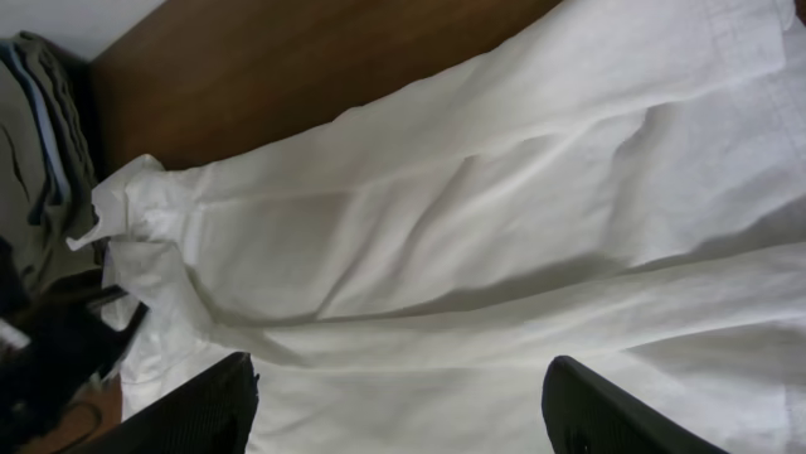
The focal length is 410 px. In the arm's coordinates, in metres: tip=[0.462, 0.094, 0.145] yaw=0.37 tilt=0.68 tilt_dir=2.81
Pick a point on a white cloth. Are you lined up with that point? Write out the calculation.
White cloth: at (542, 209)
Spot straight below the gripper: (547, 287)
Offset right in the image ≈ -0.003 m
Offset up in the image ≈ 0.043 m
Image right, in the arm's axes = (cos(yaw), sin(yaw)) = (cos(0.37), sin(0.37)) = (0.932, 0.362)
Image up, in the arm's axes = (-sin(yaw), cos(yaw)) = (-0.362, 0.932)
Move = offset right · image right + offset up · image up = -0.003 · (0.932, 0.362) + 0.043 · (-0.362, 0.932) = (-0.018, 0.039) m
New position = tip + move = (0.462, 0.094) + (-0.018, 0.039) = (0.444, 0.133) m
Distance to move = √((-0.018)² + 0.039²) = 0.043 m
Lined up (within 0.02 m)? 0.043 ≥ 0.02, so no
